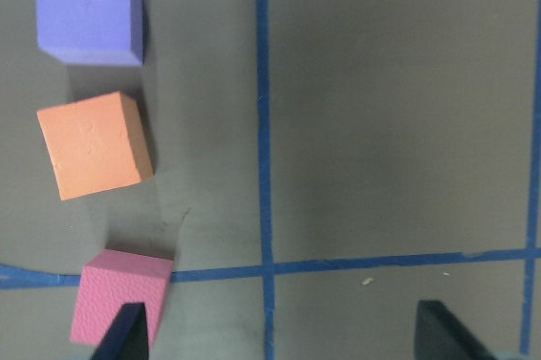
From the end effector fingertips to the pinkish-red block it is 7.6 inches.
